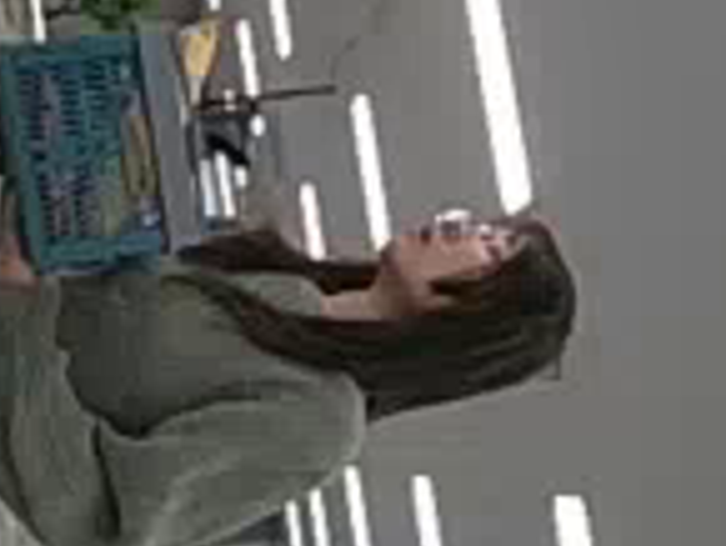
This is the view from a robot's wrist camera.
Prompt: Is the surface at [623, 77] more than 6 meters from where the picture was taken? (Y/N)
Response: N.

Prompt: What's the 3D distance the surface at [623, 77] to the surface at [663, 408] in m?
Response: About 1.05 meters.

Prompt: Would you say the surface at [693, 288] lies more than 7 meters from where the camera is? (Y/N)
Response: N.

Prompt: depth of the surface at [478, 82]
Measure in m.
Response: That's 4.97 meters.

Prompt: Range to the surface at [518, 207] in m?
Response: 4.65 meters or so.

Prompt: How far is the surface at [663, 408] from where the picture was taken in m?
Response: The depth is 3.61 meters.

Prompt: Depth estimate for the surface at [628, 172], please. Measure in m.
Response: Somewhere near 3.67 meters.

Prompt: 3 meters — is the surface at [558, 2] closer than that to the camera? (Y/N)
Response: N.

